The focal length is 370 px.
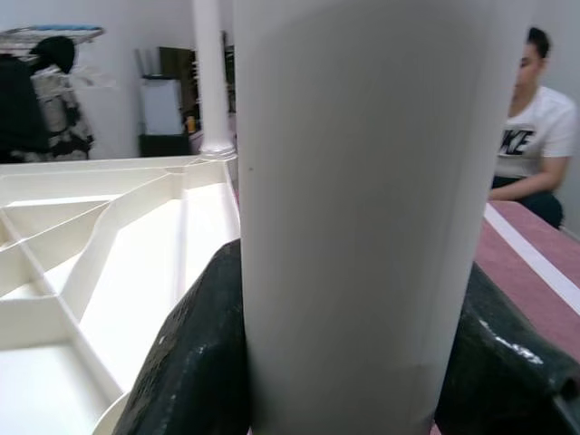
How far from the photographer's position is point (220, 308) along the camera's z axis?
2.33 inches

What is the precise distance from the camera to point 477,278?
64 mm

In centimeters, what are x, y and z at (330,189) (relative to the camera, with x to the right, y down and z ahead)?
(0.5, -0.3, 5.1)

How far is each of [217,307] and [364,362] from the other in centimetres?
2.4

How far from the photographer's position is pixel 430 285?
0.170 ft

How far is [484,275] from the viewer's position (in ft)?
0.213

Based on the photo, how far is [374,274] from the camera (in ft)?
0.167

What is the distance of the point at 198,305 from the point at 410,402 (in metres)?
0.037

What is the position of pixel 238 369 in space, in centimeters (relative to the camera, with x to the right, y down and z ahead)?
(-0.8, 2.5, 5.9)

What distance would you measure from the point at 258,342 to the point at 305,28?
46 mm

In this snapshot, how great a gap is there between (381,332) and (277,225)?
0.021 meters

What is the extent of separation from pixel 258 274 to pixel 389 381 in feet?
0.084

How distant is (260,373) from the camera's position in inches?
2.35

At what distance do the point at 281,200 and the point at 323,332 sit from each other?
0.79 inches

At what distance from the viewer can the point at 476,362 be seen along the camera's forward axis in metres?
0.056

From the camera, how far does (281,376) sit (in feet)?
0.189

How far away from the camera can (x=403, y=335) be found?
0.053 meters

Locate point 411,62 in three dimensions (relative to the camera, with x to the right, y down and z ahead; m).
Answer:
(0.015, -0.019, 0.046)
